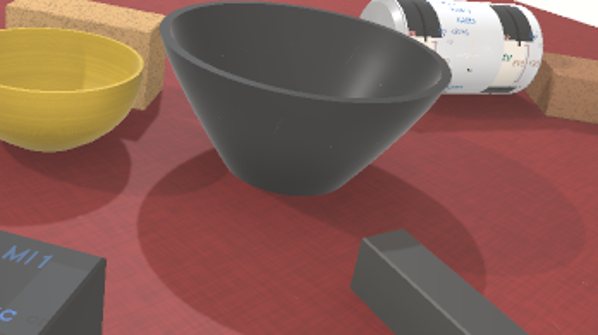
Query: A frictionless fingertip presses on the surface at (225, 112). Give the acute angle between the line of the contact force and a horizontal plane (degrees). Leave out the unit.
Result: 28
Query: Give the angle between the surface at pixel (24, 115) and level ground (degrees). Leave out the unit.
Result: 79
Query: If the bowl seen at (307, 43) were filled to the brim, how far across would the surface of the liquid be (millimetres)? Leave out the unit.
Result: 131
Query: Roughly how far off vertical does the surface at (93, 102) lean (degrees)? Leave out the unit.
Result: 4
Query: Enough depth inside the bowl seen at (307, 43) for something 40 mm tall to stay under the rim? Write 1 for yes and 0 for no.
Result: 1
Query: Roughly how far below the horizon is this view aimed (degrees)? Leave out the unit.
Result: 28
